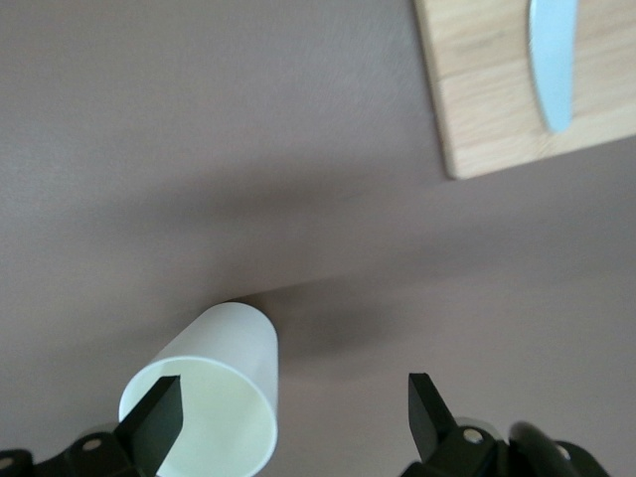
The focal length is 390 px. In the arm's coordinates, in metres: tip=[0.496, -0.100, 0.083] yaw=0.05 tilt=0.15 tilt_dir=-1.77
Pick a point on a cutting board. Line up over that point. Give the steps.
Cutting board: at (493, 131)
Going straight down, the gripper lands at: (307, 297)
Offset right in the image ≈ 0.102 m
Offset up in the image ≈ 0.102 m
Image right, in the arm's axes = (cos(yaw), sin(yaw)) = (cos(0.05), sin(0.05)) = (0.999, 0.050)
Image up, in the arm's axes = (-sin(yaw), cos(yaw)) = (-0.050, 0.999)
Move = offset right × image right + offset up × image up = 0.102 × (0.999, 0.050) + 0.102 × (-0.050, 0.999) = (0.097, 0.107) m
New position = tip + move = (0.496, -0.100) + (0.097, 0.107) = (0.593, 0.007) m
Distance to move = √(0.097² + 0.107²) = 0.144 m
Already lined up (within 0.02 m)? 0.144 ≥ 0.02, so no
